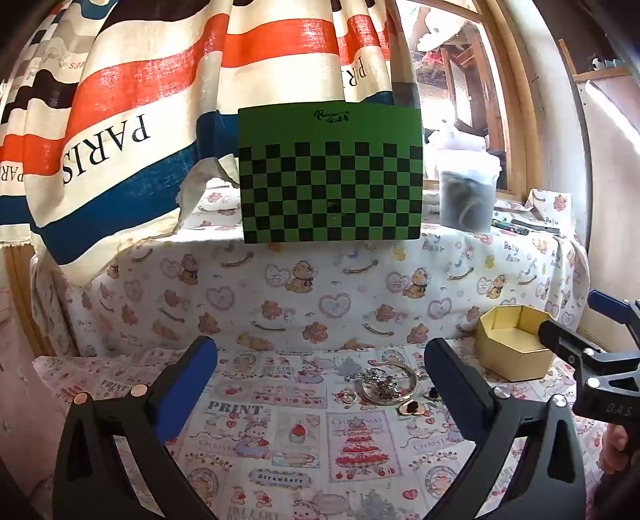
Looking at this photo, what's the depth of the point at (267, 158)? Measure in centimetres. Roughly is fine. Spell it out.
Twenty centimetres.
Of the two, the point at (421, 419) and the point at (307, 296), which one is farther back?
The point at (307, 296).
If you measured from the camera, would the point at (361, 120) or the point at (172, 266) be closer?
The point at (361, 120).
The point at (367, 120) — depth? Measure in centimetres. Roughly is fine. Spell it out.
Nineteen centimetres.
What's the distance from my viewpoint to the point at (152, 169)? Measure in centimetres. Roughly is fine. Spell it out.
Twenty-one centimetres.
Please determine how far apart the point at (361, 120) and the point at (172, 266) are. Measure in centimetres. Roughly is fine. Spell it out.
Twenty-five centimetres.
